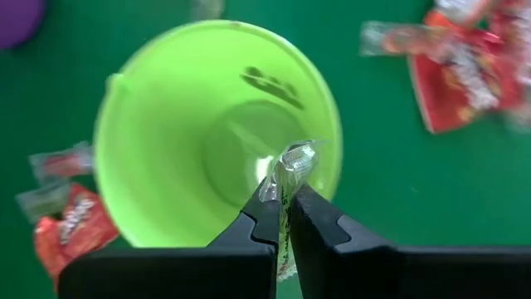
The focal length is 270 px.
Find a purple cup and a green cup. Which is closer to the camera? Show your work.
Purple cup: at (15, 21), depth ≈ 30.6 cm
Green cup: at (218, 95), depth ≈ 24.5 cm
Comparison: 24.5 < 30.6
Answer: green cup
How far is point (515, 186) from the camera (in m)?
0.21
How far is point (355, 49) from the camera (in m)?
0.25
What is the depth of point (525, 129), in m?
0.21
